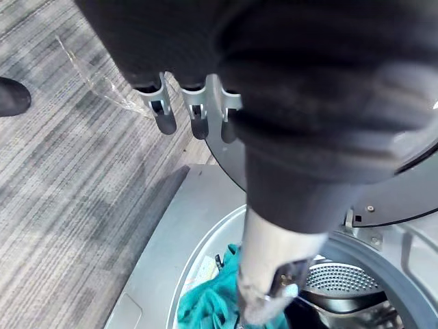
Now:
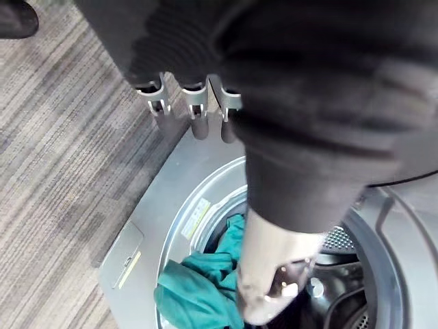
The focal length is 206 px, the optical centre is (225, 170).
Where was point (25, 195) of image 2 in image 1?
[6, 280]
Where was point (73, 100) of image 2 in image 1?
[64, 169]
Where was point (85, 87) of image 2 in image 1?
[77, 155]
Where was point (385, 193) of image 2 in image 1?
[401, 229]
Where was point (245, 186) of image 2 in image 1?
hidden
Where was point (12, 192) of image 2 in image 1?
out of view
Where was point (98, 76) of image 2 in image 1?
[90, 143]
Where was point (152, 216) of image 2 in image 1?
[151, 284]
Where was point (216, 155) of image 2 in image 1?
[215, 206]
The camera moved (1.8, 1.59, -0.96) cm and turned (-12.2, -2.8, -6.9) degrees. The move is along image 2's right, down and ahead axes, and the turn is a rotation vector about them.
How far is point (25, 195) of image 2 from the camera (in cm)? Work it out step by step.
In image 1: (6, 280)
Lens distortion: too large to triangulate
Depth by eye ~ 42.7 cm
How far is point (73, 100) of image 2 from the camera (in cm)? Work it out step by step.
In image 1: (64, 169)
Lens distortion: small
Corrected for the turn = (64, 169) rotated by (12.2, 2.8, 6.9) degrees = (79, 106)
Parallax in x = 79 - 73 = 6 px, too small to triangulate
Depth by eye ~ 43.3 cm
